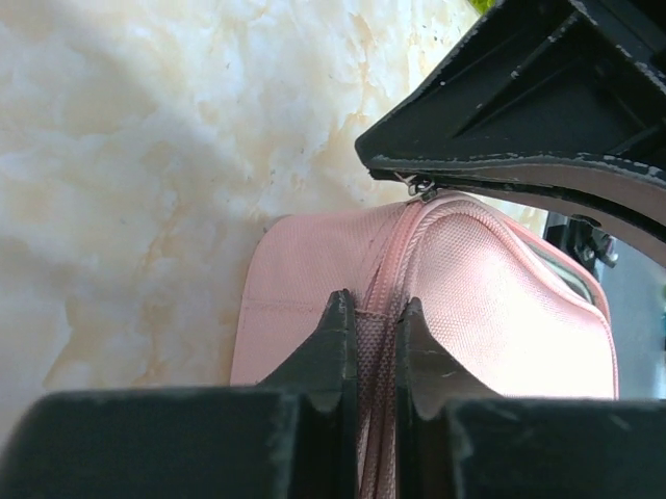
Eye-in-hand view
* **farther object (the spot at pixel <47, 267> | the kit at <512, 301>):** kit at <512, 301>
* **farther object (the spot at pixel <118, 23> | the spot at pixel <446, 23>):** spot at pixel <446, 23>
* **farther object (the spot at pixel <309, 209> | the spot at pixel <134, 233>):** spot at pixel <309, 209>
* **the kit at <512, 301> / the spot at pixel <216, 247> distance (millimeters):** 127
* **true distance the spot at pixel <47, 267> to the spot at pixel <134, 233> (millimeters):** 29
* **the spot at pixel <189, 45> z-depth (millimeters):** 189
* **the spot at pixel <189, 45> / the spot at pixel <118, 23> distance (millimeters):** 27
